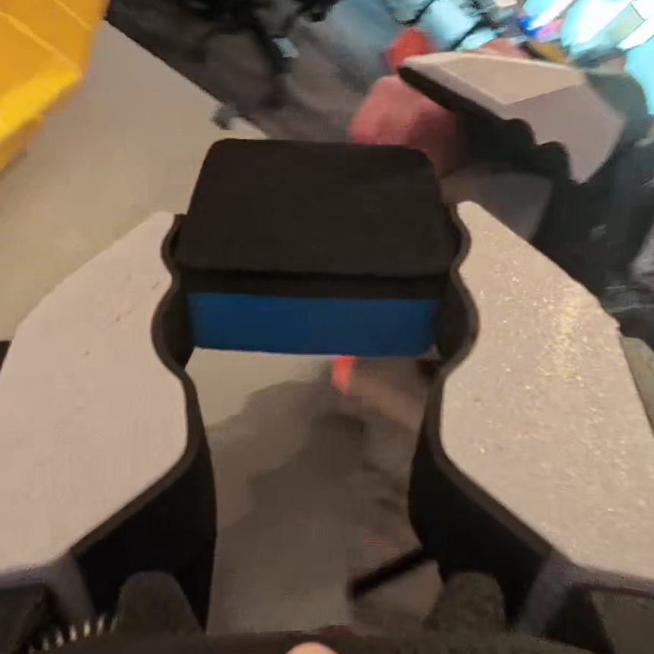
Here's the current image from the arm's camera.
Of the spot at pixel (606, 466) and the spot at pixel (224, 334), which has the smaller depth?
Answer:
Closer: the spot at pixel (606, 466)
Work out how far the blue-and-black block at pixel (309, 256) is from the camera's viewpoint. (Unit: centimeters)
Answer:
Maybe 10.8cm.
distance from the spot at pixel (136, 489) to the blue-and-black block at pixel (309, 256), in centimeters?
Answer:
It comes to 5.2cm.
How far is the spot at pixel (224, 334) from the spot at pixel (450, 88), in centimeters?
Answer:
Best guess: 7.8cm.
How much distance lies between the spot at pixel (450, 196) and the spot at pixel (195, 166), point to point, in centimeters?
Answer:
About 31.0cm, straight-line.
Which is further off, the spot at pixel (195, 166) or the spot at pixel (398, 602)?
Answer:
That would be the spot at pixel (398, 602).
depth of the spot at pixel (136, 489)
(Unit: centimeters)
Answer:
It's about 7.0cm away.
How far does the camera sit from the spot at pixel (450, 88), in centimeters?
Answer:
13.7cm or so.
